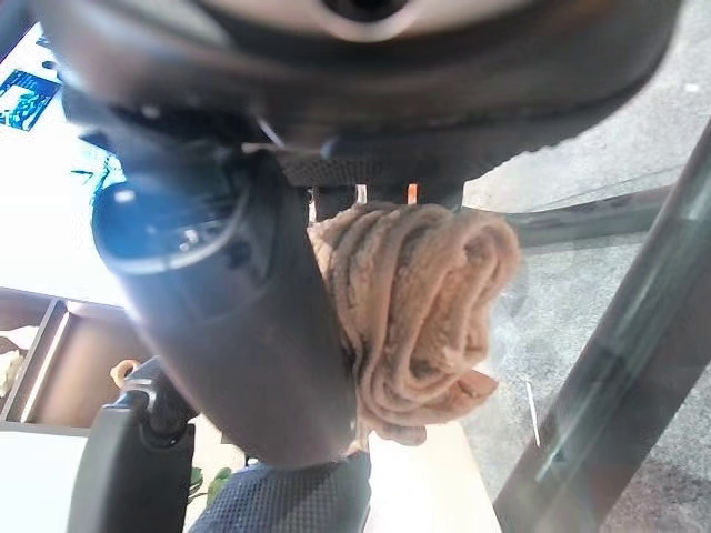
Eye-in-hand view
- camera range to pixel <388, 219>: 7.8 centimeters
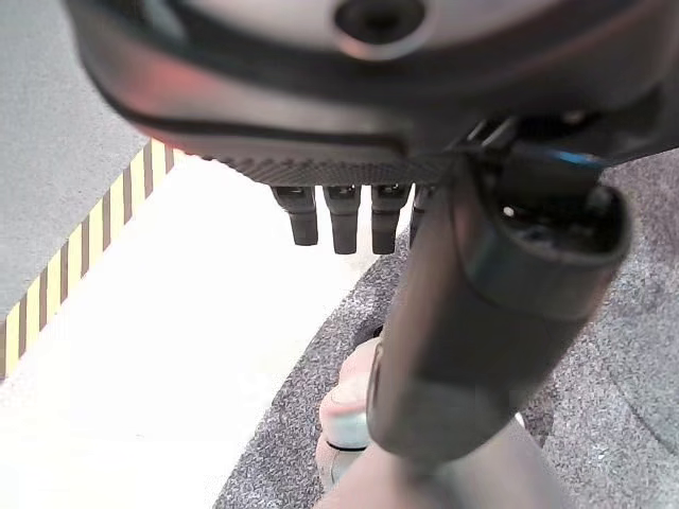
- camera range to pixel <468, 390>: 7.4 centimeters
